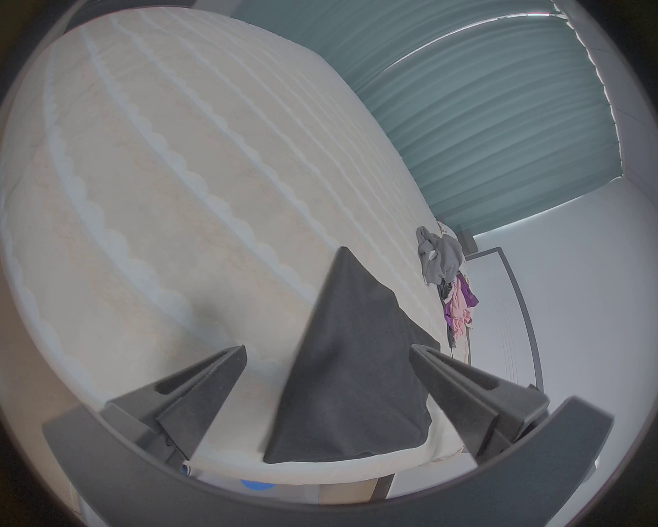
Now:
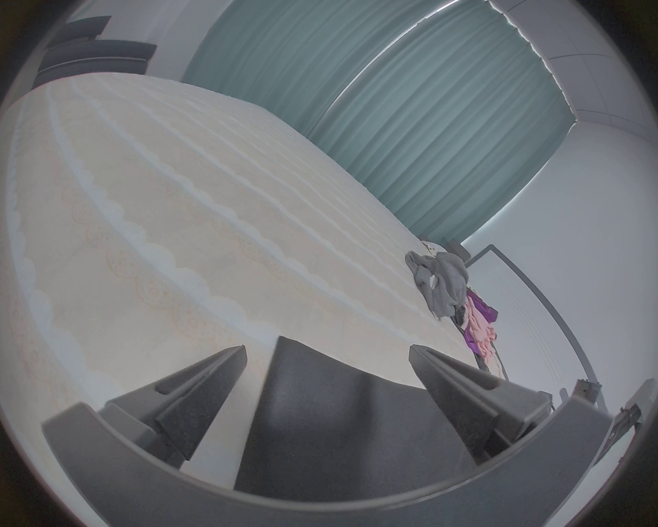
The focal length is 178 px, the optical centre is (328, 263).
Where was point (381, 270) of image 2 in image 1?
[396, 232]
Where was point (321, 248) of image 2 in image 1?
[362, 206]
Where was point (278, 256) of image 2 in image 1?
[341, 205]
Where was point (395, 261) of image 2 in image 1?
[408, 230]
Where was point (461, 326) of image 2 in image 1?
[444, 300]
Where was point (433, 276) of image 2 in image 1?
[434, 251]
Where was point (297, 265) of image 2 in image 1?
[350, 213]
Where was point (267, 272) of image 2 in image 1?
[336, 212]
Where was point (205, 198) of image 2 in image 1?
[302, 156]
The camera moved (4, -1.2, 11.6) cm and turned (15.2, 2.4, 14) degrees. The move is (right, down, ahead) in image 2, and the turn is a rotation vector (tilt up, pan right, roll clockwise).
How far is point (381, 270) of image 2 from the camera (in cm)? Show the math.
In image 1: (396, 232)
Lens distortion: small
Without the rotation = (396, 232) rotated by (-15.2, -2.4, -14) degrees = (383, 265)
Disparity in y = 265 - 270 = -5 px, too small to triangulate
Depth ~ 30.8 cm
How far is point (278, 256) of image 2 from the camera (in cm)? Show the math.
In image 1: (341, 205)
Lens distortion: small
Without the rotation = (341, 205) rotated by (-15.2, -2.4, -14) degrees = (325, 253)
Disparity in x = 325 - 278 = 47 px
Pixels from centre = 325 - 328 = -3 px
Depth = (focal length * move right - pixels from centre * move ahead) / disparity = (178 * 4 - (-3) * 11.6) / 47 = (712 - (-34.8)) / 47 = 746.8 / 47 = 15.9 cm
